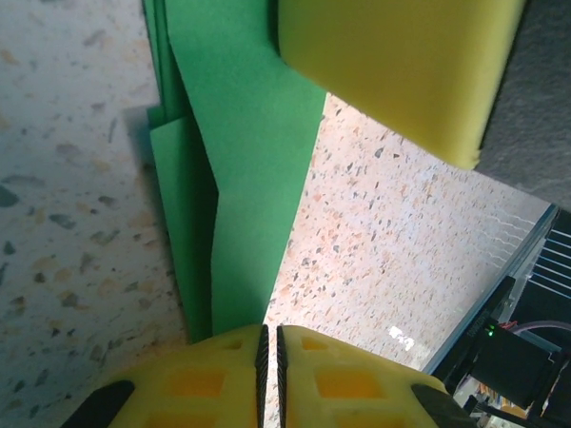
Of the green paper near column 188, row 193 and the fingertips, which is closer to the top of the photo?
The green paper near column 188, row 193 is closer to the top edge than the fingertips.
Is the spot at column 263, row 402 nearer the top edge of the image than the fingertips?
No.
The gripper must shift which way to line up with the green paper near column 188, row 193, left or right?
Left, judging by the image.
